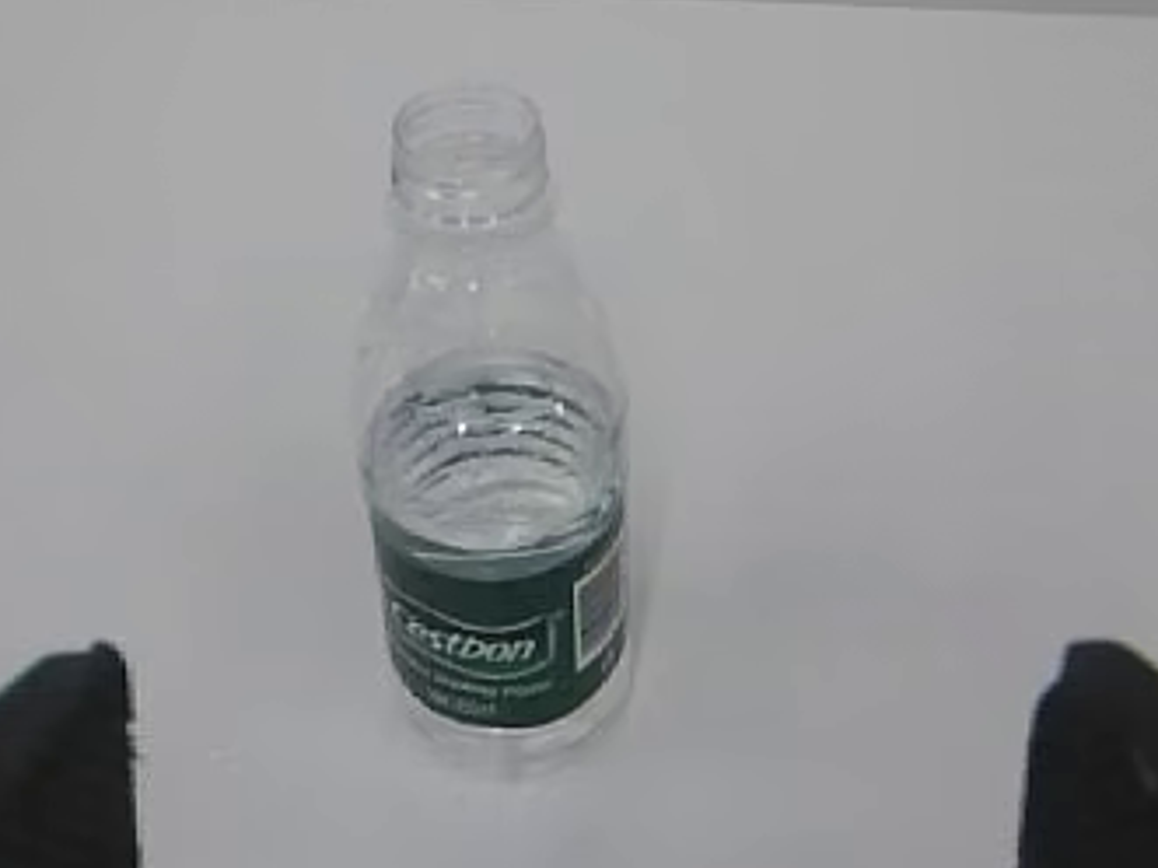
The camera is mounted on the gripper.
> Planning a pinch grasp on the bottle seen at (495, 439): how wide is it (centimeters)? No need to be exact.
6
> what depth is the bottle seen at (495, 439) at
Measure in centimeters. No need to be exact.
35
